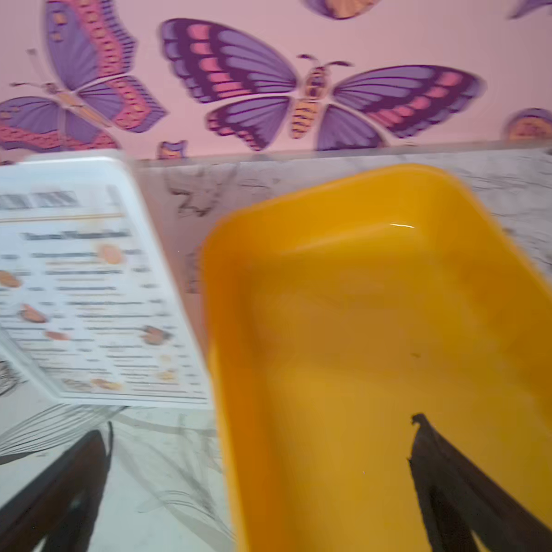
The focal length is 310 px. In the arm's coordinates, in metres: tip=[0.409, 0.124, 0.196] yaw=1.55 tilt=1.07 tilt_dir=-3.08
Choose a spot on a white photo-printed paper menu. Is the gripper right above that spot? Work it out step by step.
White photo-printed paper menu: pixel (43, 254)
Where the gripper would land: (291, 479)
Offset right in the picture: about -0.127 m
Offset up in the picture: about 0.092 m
Picture right, in the arm's axes = (cos(yaw), sin(yaw)) = (cos(1.55), sin(1.55)) = (0.021, 1.000)
Picture up, in the arm's axes = (-sin(yaw), cos(yaw)) = (-1.000, 0.021)
Move = offset right * picture right + offset up * picture up = -0.127 * (0.021, 1.000) + 0.092 * (-1.000, 0.021) = (-0.095, -0.125) m
Goal = tip + move = (0.409, 0.124) + (-0.095, -0.125) = (0.314, -0.001) m
Length of the move = sqrt((-0.095)^2 + (-0.125)^2) = 0.157 m
Lined up (within 0.02 m)? 0.157 >= 0.02, so no
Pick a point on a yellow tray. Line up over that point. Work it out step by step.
Yellow tray: pixel (381, 311)
Where the gripper would land: (291, 479)
Offset right in the picture: about 0.092 m
Offset up in the picture: about 0.128 m
Picture right, in the arm's axes = (cos(yaw), sin(yaw)) = (cos(1.55), sin(1.55)) = (0.021, 1.000)
Picture up, in the arm's axes = (-sin(yaw), cos(yaw)) = (-1.000, 0.021)
Move = offset right * picture right + offset up * picture up = 0.092 * (0.021, 1.000) + 0.128 * (-1.000, 0.021) = (-0.126, 0.095) m
Goal = tip + move = (0.409, 0.124) + (-0.126, 0.095) = (0.283, 0.219) m
Length of the move = sqrt((-0.126)^2 + 0.095^2) = 0.158 m
Already lined up (within 0.02 m)? 0.158 >= 0.02, so no
